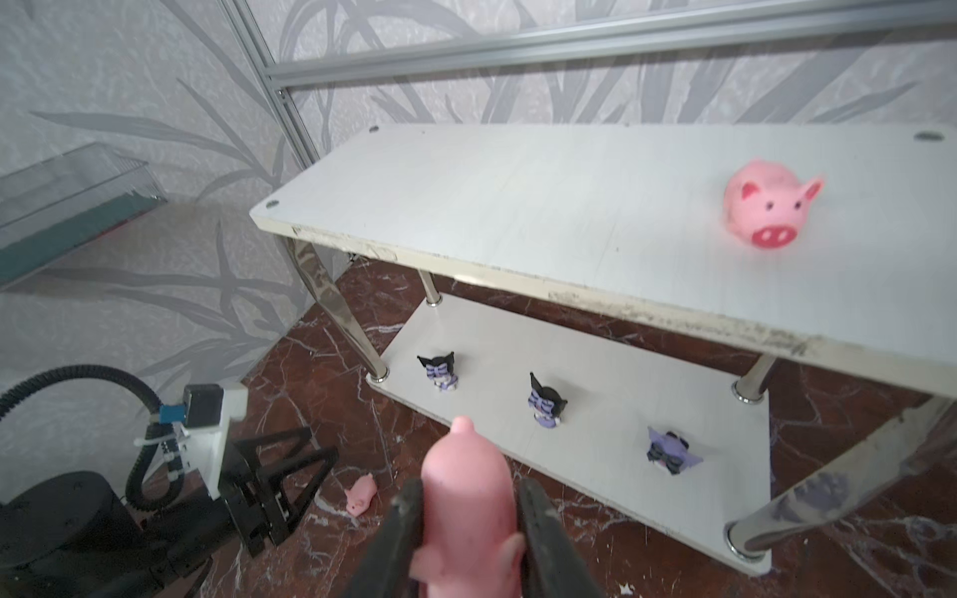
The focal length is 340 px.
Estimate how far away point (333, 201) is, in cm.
30.8
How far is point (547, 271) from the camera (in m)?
0.194
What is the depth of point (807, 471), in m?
0.393
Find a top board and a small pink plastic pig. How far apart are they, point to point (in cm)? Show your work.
Top board: pixel (573, 215), depth ≈ 22.5 cm
Small pink plastic pig: pixel (765, 196), depth ≈ 16.3 cm
Gap in the image plane ≈ 7.4 cm
Depth gap = 22.5 - 16.3 = 6.2 cm
Total distance = √(gap in the image plane² + depth gap²) = √(7.4² + 6.2²) = 9.7 cm
